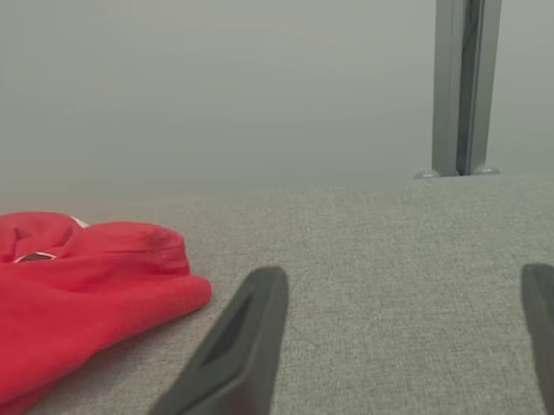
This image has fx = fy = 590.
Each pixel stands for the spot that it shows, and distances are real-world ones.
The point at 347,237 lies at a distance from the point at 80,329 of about 6 inches.
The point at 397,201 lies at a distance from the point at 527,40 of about 14 inches.
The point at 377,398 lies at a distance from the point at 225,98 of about 20 inches.
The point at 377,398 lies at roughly 9 inches from the camera.
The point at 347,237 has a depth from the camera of 13 inches.
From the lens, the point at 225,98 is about 27 inches away.
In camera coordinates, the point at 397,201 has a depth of 15 inches.
